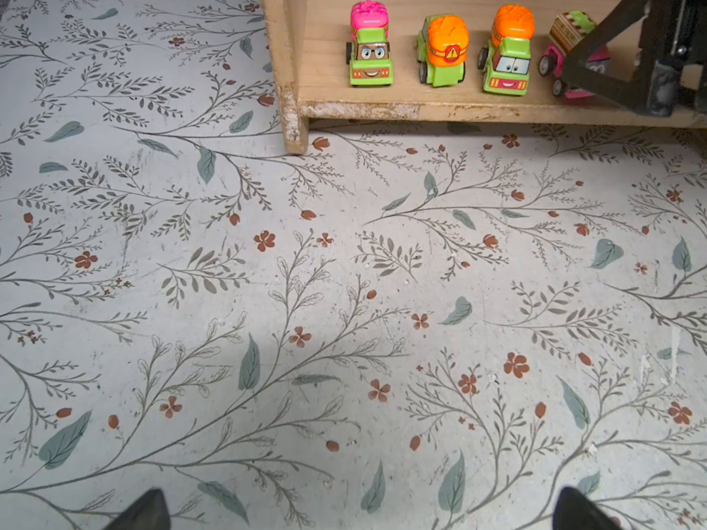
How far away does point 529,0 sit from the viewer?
349 mm

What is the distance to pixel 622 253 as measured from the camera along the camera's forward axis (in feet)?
0.984

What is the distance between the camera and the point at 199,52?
409mm

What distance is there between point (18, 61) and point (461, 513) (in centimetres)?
53.0

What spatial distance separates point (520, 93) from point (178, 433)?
1.005ft

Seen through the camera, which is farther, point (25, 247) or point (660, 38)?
point (25, 247)

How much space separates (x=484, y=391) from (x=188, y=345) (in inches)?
7.67

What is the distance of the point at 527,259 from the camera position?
0.967ft

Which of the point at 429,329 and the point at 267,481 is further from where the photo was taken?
the point at 429,329

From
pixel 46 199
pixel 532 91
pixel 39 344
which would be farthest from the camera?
pixel 46 199

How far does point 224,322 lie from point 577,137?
345mm

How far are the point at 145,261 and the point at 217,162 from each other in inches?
3.93

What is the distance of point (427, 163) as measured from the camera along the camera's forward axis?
0.342 meters

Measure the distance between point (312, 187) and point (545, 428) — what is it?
9.26 inches

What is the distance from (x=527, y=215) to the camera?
31.6 cm

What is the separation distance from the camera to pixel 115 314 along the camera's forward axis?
0.265 metres

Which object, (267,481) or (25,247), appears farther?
(25,247)

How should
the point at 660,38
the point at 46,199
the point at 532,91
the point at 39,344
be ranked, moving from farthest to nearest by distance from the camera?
the point at 46,199 → the point at 532,91 → the point at 39,344 → the point at 660,38

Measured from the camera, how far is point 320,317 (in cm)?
26.8

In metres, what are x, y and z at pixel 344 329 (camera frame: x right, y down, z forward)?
(-0.006, 0.042, 0.263)

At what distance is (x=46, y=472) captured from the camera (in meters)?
0.216

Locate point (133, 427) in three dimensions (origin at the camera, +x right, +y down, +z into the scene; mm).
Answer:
(-131, 91, 229)

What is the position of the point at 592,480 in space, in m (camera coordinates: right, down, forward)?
(0.141, 0.119, 0.219)
